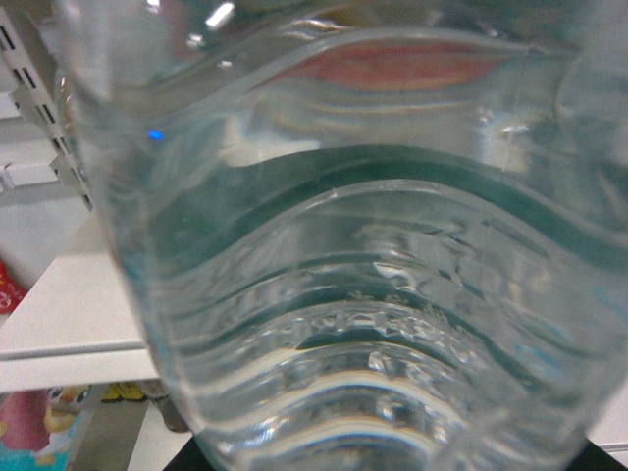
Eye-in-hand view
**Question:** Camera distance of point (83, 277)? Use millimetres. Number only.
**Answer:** 414

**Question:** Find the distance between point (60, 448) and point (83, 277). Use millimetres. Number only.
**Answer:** 243

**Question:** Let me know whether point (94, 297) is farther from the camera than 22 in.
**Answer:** No.

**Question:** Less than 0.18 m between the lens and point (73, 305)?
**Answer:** No.

